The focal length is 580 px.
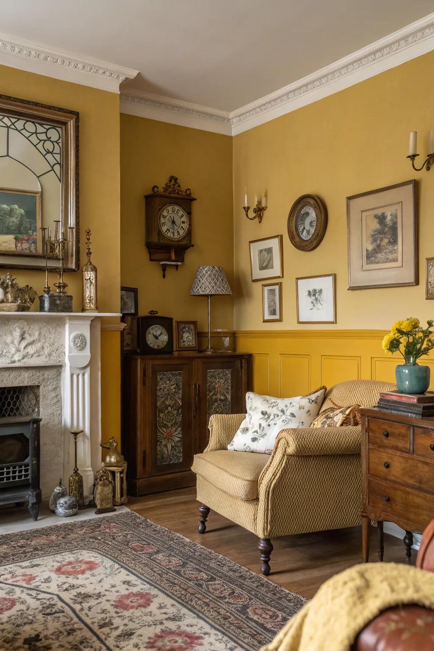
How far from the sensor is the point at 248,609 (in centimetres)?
256

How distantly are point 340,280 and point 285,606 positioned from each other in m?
2.41

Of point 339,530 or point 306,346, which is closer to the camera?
point 339,530

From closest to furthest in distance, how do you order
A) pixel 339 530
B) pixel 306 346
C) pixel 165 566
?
1. pixel 165 566
2. pixel 339 530
3. pixel 306 346

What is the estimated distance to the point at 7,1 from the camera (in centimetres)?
340

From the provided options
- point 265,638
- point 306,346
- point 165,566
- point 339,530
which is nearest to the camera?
point 265,638

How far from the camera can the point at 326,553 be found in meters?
3.24

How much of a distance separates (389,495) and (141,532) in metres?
1.56

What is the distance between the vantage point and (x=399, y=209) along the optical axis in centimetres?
379

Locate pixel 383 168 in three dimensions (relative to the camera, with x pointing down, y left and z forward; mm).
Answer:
(-1068, -1137, 3951)

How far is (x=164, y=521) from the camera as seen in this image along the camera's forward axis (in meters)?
3.77

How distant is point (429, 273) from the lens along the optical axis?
11.8 feet

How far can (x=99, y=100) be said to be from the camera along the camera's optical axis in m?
4.30

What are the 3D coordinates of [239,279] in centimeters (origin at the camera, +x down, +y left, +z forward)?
(-42, -21, 536)

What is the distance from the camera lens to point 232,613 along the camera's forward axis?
253cm

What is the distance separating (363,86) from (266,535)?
310 cm

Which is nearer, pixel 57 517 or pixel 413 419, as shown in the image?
pixel 413 419

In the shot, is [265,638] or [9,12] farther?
[9,12]

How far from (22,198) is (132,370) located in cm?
147

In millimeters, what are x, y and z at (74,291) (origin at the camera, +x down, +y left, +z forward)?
(-244, 1030, 4199)

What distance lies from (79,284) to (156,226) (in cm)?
99

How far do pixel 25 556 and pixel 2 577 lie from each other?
0.27 metres

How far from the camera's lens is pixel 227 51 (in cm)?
405
